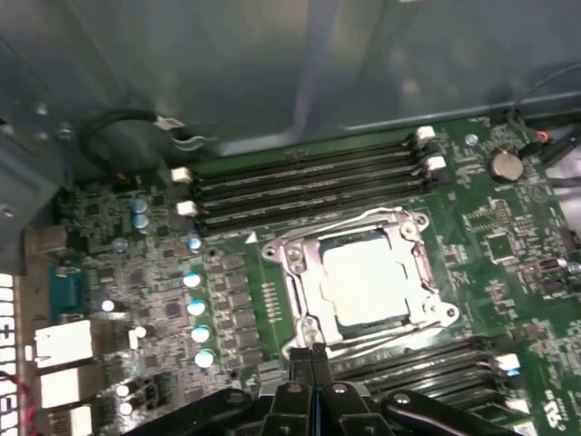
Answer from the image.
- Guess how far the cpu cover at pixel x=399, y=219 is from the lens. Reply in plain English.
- The cpu cover at pixel x=399, y=219 sits 21.4 centimeters from the camera.
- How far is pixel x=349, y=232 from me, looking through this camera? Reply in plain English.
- From the viewpoint of this photo, pixel x=349, y=232 is 21.0 centimeters away.
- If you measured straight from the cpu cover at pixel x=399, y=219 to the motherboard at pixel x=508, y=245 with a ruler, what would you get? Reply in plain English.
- A string stretched from the cpu cover at pixel x=399, y=219 to the motherboard at pixel x=508, y=245 would measure 7.2 centimeters.
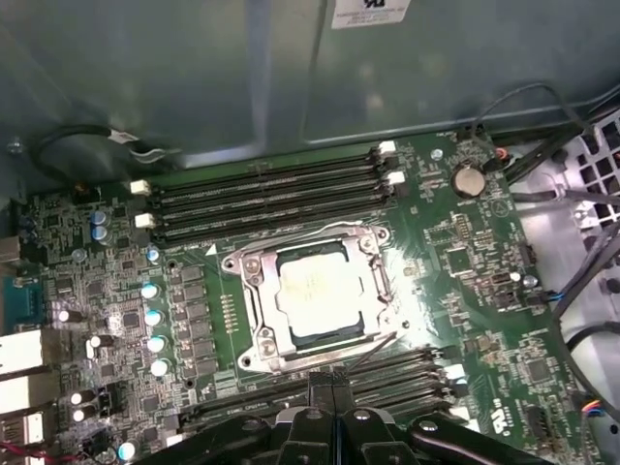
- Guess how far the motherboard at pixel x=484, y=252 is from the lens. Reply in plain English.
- The motherboard at pixel x=484, y=252 sits 24.5 centimeters from the camera.
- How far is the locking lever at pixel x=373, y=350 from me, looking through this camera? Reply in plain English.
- From the viewpoint of this photo, the locking lever at pixel x=373, y=350 is 22.0 centimeters away.
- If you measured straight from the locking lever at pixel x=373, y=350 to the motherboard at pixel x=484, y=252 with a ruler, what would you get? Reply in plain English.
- A string stretched from the locking lever at pixel x=373, y=350 to the motherboard at pixel x=484, y=252 would measure 9.7 centimeters.
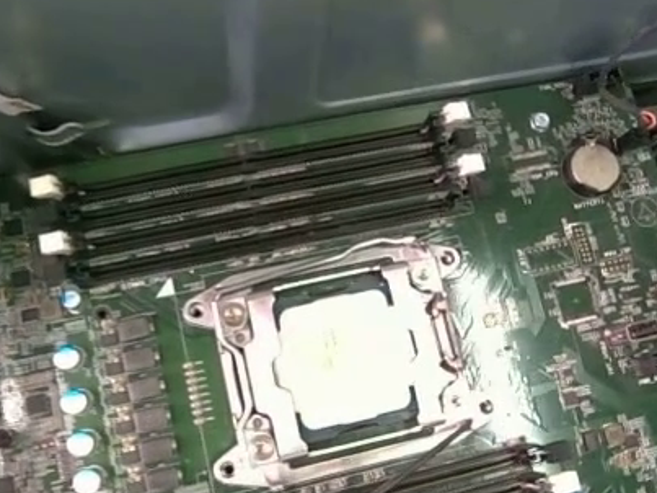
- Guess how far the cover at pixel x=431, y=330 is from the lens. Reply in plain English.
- The cover at pixel x=431, y=330 sits 23.1 centimeters from the camera.
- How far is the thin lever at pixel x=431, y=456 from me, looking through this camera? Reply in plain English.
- From the viewpoint of this photo, the thin lever at pixel x=431, y=456 is 22.4 centimeters away.
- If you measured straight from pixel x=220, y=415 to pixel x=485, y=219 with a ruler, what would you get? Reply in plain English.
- A string stretched from pixel x=220, y=415 to pixel x=485, y=219 would measure 12.2 centimeters.
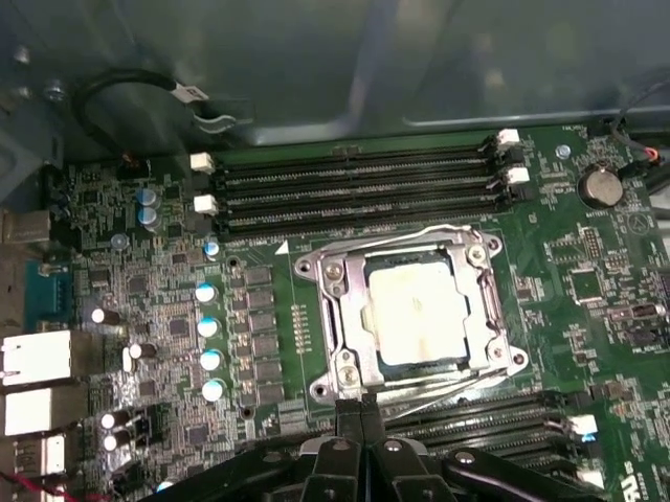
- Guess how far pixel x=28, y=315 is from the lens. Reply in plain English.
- Pixel x=28, y=315 sits 16.5 centimeters from the camera.
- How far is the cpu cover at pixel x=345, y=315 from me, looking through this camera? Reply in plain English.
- From the viewpoint of this photo, the cpu cover at pixel x=345, y=315 is 18.6 centimeters away.
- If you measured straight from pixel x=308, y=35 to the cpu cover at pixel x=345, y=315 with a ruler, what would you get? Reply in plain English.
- A string stretched from pixel x=308, y=35 to the cpu cover at pixel x=345, y=315 would measure 11.3 centimeters.
